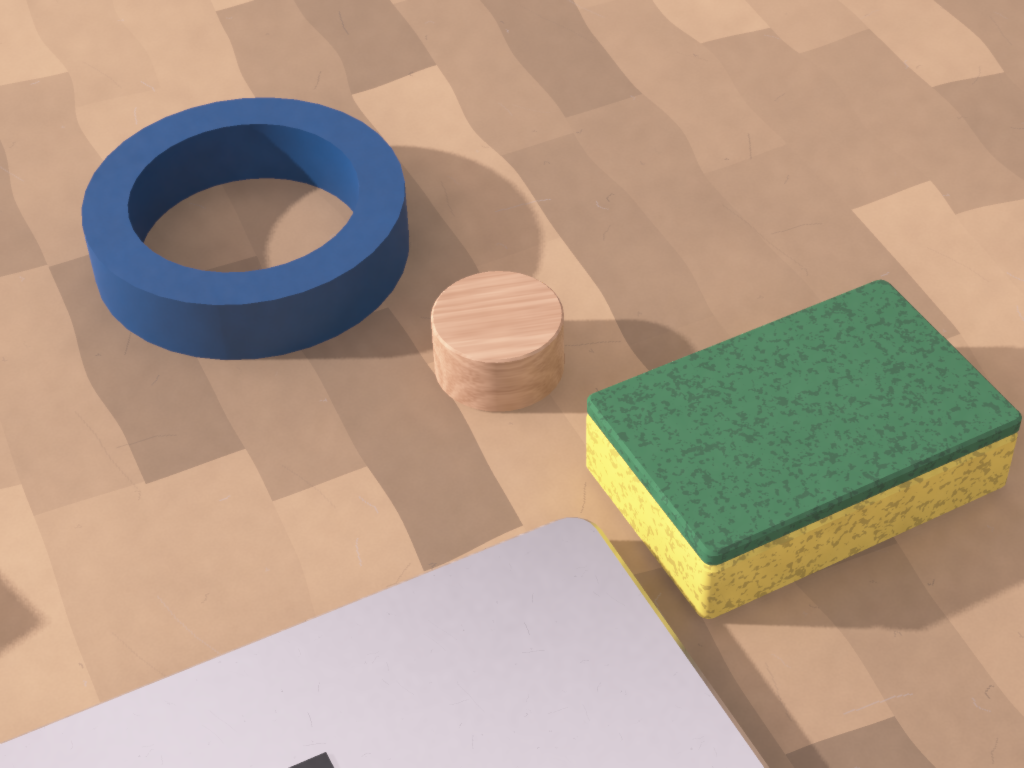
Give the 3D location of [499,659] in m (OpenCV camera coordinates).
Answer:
(-0.003, 0.073, 0.498)

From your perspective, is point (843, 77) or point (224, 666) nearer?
point (224, 666)

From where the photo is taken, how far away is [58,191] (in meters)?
0.66

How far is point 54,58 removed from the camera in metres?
0.71

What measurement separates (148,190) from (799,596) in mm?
262

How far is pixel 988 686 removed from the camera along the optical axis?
50.3cm

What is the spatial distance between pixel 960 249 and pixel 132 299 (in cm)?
27.2

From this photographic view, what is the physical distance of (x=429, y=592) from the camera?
0.52 metres

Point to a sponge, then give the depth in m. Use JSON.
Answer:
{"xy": [798, 445], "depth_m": 0.525}

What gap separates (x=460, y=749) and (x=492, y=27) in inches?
13.20

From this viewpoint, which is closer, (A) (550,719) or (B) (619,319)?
(A) (550,719)

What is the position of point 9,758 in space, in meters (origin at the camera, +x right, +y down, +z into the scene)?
(-0.128, 0.096, 0.480)

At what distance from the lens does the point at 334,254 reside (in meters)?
0.59

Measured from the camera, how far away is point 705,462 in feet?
1.71

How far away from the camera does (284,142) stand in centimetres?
64.8

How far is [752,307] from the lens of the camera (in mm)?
609

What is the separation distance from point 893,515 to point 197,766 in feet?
0.67

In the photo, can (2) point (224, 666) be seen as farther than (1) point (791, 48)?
No
